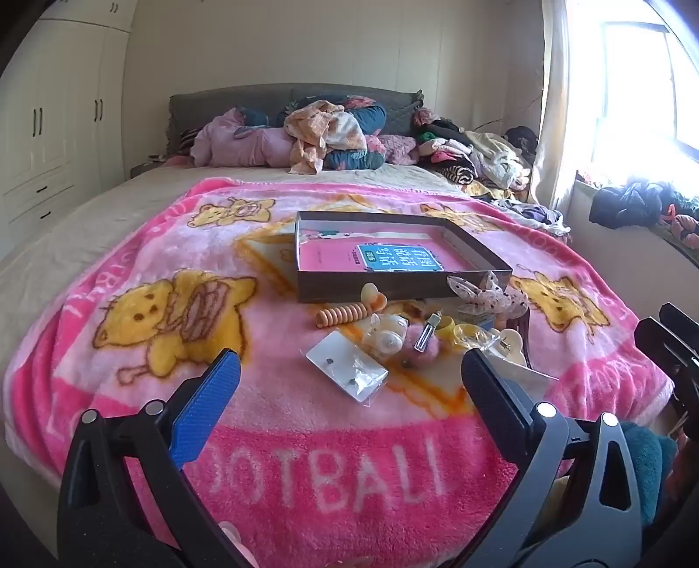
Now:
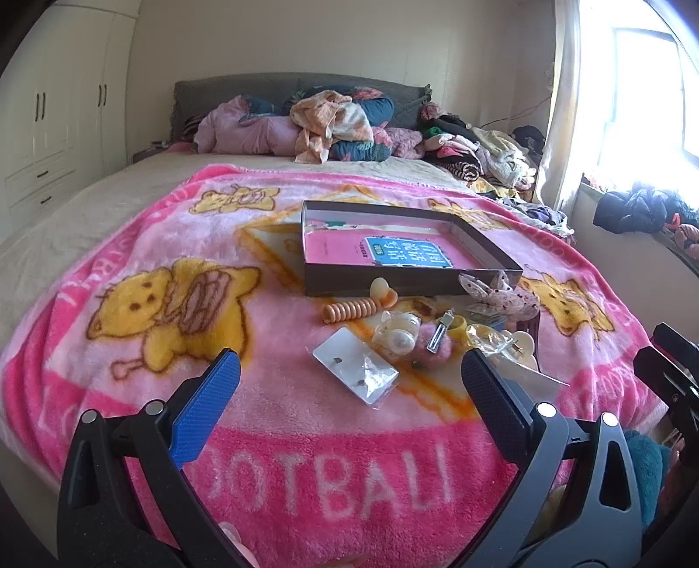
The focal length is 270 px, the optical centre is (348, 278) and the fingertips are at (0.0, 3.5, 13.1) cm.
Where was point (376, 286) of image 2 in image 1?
[366, 291]
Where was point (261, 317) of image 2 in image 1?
[258, 323]
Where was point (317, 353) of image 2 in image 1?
[310, 355]
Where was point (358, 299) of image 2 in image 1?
[350, 304]
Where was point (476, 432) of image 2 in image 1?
[466, 427]
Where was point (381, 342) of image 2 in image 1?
[370, 343]
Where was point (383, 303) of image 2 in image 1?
[373, 307]
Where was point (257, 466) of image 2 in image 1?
[255, 461]
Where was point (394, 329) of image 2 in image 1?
[382, 330]
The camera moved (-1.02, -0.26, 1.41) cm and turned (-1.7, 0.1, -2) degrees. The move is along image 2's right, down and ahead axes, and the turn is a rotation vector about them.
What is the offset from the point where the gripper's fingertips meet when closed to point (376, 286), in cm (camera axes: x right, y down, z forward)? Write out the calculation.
In image 1: (366, 291)
Lens distortion: too large to triangulate
Depth ≈ 27.7 cm
Right of the camera = (x − centre x) × depth / focal length = (376 − 348) × 27.7 / 270 = 2.9 cm
Down from the camera = (y − centre y) × depth / focal length = (286 − 278) × 27.7 / 270 = 0.8 cm
From the fingertips = (right, down, depth) − fingertips = (2.9, 0.8, 27.7) − (0.0, 3.5, 13.1) = (2.9, -2.7, 14.6) cm
Would closing now pinch that exact spot? no
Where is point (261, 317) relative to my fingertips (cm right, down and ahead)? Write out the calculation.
In image 1: (258, 323)
Lens distortion: small
Without the rotation = (258, 323) rotated by (1.7, -0.1, 2) degrees = (256, 312)
Parallax in x = 256 − 261 = -5 px, too small to triangulate
Depth ≈ 24.8 cm
Right of the camera ≈ -8.3 cm
Down from the camera ≈ 3.8 cm
From the fingertips = (right, down, depth) − fingertips = (-8.3, 3.8, 24.8) − (0.0, 3.5, 13.1) = (-8.3, 0.3, 11.7) cm
Would closing now pinch that exact spot? no
